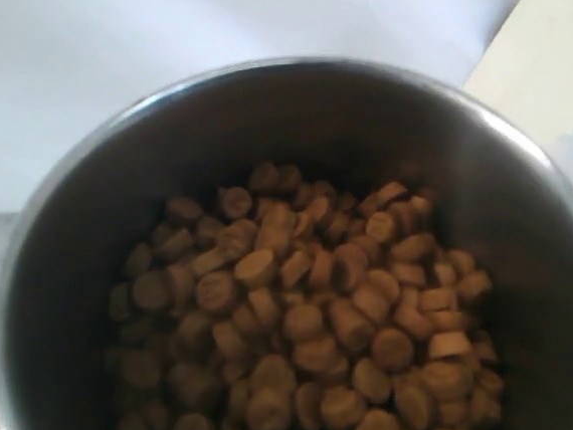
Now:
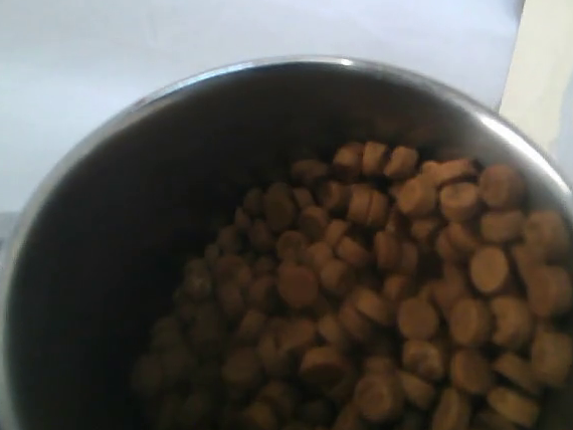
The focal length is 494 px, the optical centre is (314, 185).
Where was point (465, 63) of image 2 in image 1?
[427, 68]
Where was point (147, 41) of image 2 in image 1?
out of view
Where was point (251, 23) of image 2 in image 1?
out of view
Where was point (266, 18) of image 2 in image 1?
out of view
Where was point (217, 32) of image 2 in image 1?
out of view
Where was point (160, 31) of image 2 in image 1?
out of view
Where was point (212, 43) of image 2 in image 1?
out of view
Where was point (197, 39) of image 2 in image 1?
out of view
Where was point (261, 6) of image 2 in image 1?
out of view
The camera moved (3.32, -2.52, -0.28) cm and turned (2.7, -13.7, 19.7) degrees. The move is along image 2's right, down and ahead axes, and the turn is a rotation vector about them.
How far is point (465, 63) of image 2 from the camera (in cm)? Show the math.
Match in image 1: (427, 68)
Lens distortion: small
Without the rotation = (427, 68) rotated by (-2.7, 13.7, -19.7) degrees = (509, 30)
Disparity in x = 509 − 465 = 44 px
Pixels from centre = 509 − 314 = 195 px
Depth = (focal length × move right − pixels from centre × move ahead) / disparity = (494 × 3.32 − 195 × (-0.28)) / 44 = (1640.08 − (-54.6)) / 44 = 1694.68 / 44 = 38.5 cm
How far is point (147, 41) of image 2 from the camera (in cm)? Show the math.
Match in image 1: out of view, so can't triangulate
Depth by eye ≈ 31.2 cm
